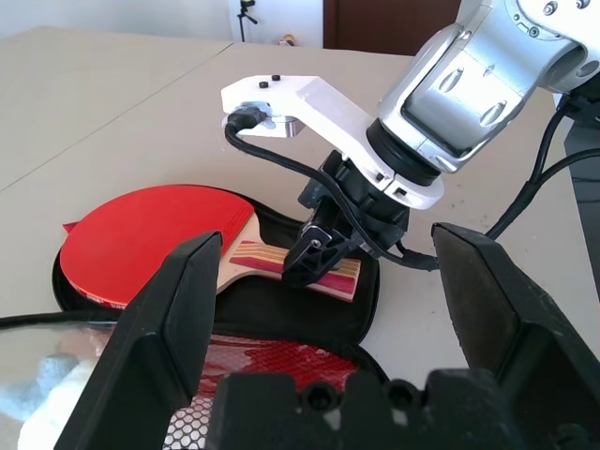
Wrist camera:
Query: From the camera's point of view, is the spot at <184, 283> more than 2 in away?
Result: Yes.
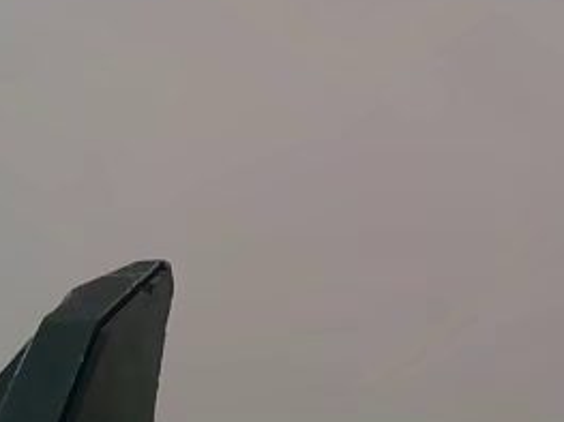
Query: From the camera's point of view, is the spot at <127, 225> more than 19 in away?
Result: No.
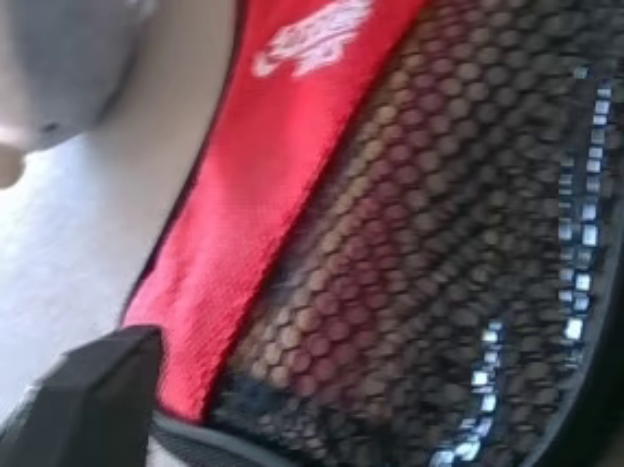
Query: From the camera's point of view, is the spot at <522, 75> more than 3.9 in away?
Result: Yes.
